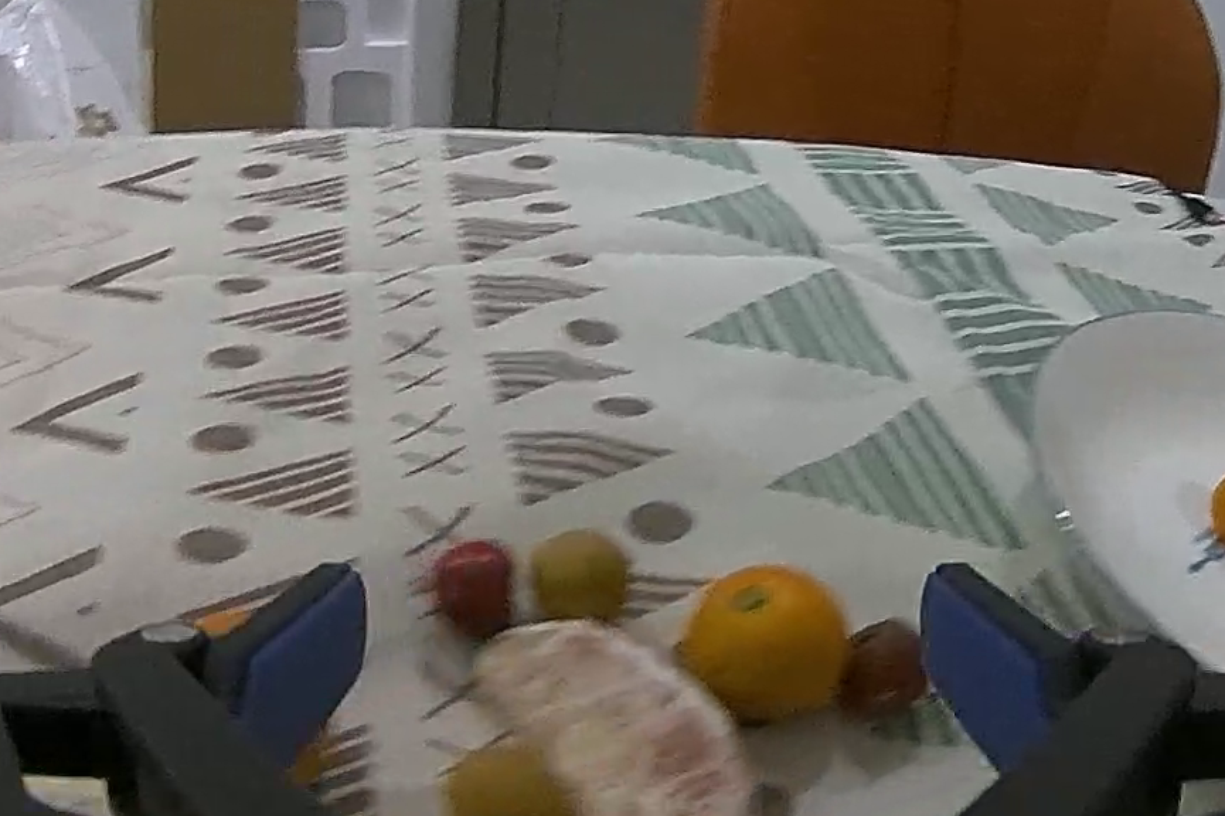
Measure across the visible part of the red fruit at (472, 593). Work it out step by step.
Real span ~ 2.5 cm
Edges: (472, 541), (472, 641)
Span in the image = 641 - 541 = 100 px
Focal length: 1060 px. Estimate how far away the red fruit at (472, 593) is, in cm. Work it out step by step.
Distance = focal length * real span / span in the image = 1060 * 2.5 / 100 = 26.5 cm
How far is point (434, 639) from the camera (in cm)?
25.7
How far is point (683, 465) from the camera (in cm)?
31.7
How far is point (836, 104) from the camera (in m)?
0.742
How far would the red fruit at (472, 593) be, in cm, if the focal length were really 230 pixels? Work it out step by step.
Distance = focal length * real span / span in the image = 230 * 2.5 / 100 = 5.8 cm
